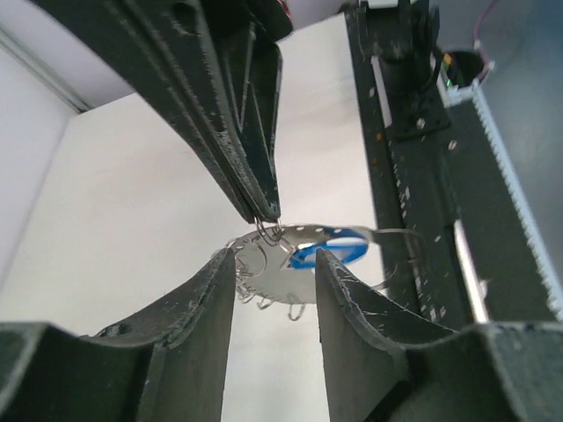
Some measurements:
**Question:** please estimate depth for pixel x=373, y=323
Answer in mm.
**Answer:** 77 millimeters or so.

**Question:** Measure pixel x=383, y=142 to pixel x=373, y=323, straight line. Answer in mm.
**Answer:** I get 492 millimeters.

**Question:** Is the camera more than 1000 millimeters away from pixel x=23, y=156?
**Answer:** no

**Question:** What is the depth value of pixel x=383, y=142, in mm?
**Answer:** It's about 538 millimeters away.

